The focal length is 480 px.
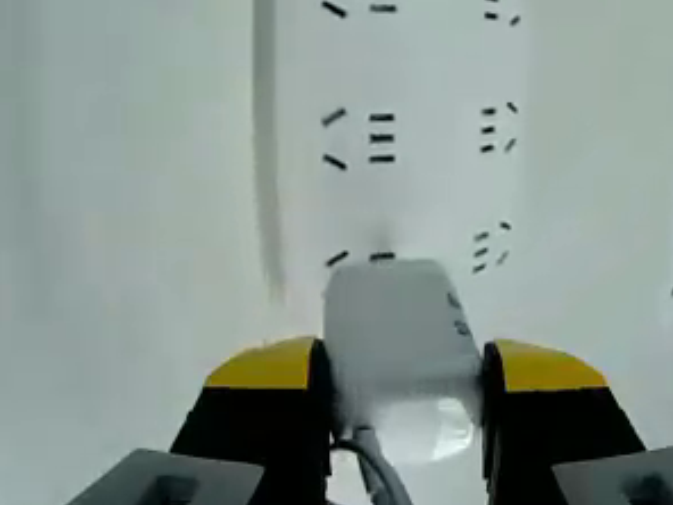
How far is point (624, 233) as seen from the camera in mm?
251

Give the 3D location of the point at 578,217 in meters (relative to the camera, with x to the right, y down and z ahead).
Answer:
(0.126, -0.014, 0.229)

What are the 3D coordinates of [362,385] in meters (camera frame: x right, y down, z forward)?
(0.005, 0.028, 0.099)

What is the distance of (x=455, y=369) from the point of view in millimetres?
99

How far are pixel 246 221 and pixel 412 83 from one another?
0.07 meters

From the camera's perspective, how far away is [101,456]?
0.609ft

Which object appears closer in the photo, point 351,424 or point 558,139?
point 351,424

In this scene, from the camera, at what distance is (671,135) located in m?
0.24

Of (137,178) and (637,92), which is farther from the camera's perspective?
(637,92)

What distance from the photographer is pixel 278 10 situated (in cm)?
13.4

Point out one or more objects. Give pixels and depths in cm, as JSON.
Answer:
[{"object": "white power strip", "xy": [389, 23], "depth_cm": 12.6}, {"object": "white table", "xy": [3, 48], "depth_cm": 11.8}]

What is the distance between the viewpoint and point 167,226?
0.523 ft

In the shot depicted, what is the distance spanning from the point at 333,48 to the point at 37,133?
0.10 m

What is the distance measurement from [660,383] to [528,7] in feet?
1.20

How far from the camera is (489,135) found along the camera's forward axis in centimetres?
15.5

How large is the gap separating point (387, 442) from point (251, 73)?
11.7 centimetres

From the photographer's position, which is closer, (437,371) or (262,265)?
(437,371)

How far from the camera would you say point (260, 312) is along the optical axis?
184 mm
